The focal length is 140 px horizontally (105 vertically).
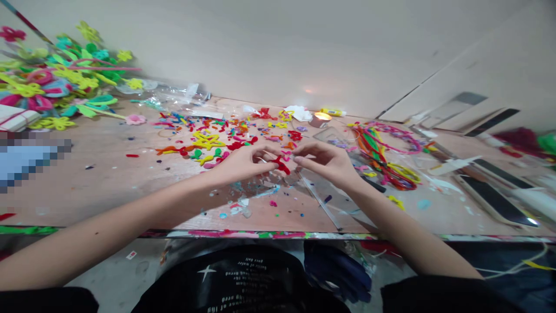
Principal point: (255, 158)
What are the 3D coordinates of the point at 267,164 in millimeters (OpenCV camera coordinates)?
(18, 12, 210)

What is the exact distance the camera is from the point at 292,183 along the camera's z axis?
0.976 ft

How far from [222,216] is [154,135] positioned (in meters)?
0.300

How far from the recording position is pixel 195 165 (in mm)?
292

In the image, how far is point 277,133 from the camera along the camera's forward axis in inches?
16.76

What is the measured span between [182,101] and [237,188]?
0.412m

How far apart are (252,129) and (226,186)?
250mm

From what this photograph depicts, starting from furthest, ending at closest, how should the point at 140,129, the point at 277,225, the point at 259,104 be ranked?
the point at 259,104 > the point at 140,129 > the point at 277,225

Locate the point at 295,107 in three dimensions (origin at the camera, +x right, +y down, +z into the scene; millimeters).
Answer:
(150, -257, 533)

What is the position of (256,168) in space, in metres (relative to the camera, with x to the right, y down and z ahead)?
(0.001, 0.019, 0.199)

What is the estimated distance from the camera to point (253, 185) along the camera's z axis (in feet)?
0.913

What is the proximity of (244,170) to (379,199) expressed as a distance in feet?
0.656

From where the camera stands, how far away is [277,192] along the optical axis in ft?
0.903

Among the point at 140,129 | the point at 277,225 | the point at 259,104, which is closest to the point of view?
the point at 277,225

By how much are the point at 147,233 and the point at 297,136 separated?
42.8 cm

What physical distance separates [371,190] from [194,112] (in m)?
0.489

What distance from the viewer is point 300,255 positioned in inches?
17.32

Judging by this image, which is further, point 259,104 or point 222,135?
point 259,104

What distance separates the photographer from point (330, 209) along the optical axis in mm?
268

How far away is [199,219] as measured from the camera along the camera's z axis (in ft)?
0.713

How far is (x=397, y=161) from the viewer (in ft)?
1.363

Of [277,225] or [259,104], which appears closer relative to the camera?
[277,225]

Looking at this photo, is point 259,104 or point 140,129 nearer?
point 140,129
